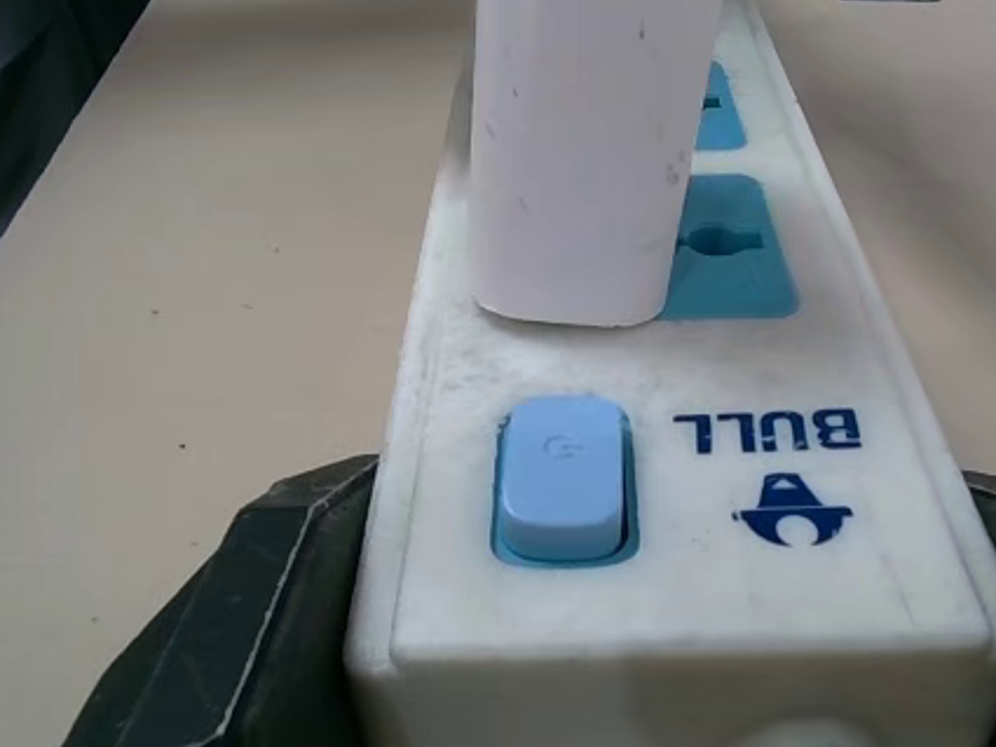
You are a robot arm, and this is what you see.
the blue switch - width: 12 mm
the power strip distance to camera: 81 mm
